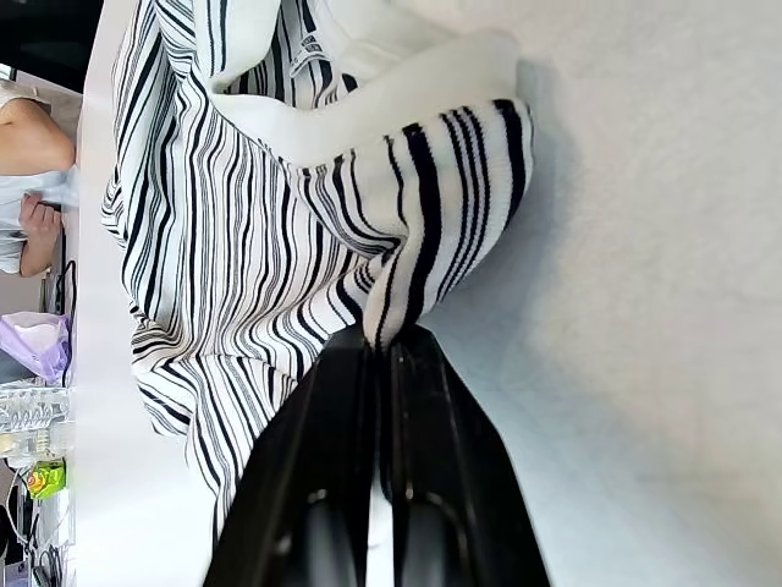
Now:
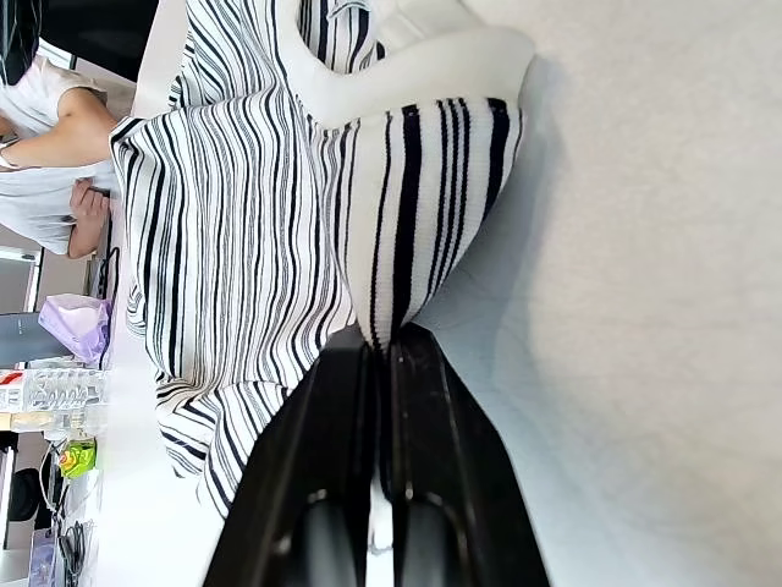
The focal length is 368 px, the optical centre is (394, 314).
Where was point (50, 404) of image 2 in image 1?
[13, 425]
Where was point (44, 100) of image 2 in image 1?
out of view
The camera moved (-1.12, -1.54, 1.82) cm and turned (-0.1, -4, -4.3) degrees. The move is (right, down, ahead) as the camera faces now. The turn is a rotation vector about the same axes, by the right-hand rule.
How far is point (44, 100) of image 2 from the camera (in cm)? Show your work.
In image 1: out of view, so can't triangulate
Depth by eye ≈ 82.0 cm
